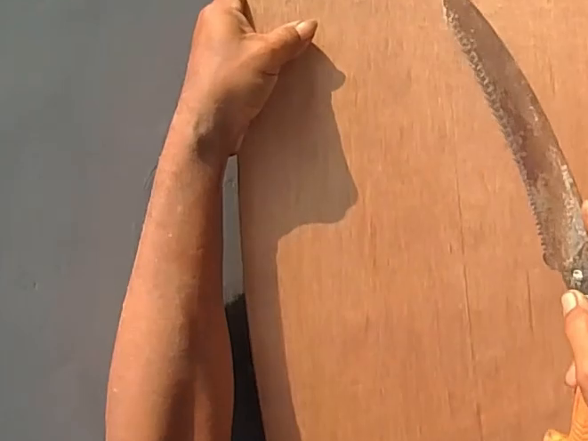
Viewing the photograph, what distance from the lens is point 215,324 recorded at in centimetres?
35.7

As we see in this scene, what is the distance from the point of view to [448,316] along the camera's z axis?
0.450 m

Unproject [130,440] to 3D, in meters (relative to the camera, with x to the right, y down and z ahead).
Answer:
(-0.108, 0.130, 0.306)

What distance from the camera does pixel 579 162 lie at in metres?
0.515

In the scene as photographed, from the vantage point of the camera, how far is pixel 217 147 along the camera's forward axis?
0.364m

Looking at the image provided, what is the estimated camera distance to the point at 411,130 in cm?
44.9

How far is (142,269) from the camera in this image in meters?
0.344

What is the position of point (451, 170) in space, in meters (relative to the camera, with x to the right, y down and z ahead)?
(0.136, -0.043, 0.461)

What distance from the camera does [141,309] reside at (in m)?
0.331

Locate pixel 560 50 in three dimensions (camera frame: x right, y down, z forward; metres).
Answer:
(0.281, -0.186, 0.521)

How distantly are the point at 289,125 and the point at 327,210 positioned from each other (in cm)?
7.0

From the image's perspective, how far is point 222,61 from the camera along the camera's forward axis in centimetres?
35.7

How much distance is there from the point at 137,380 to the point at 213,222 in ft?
0.377

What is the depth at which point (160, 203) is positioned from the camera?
0.350 meters
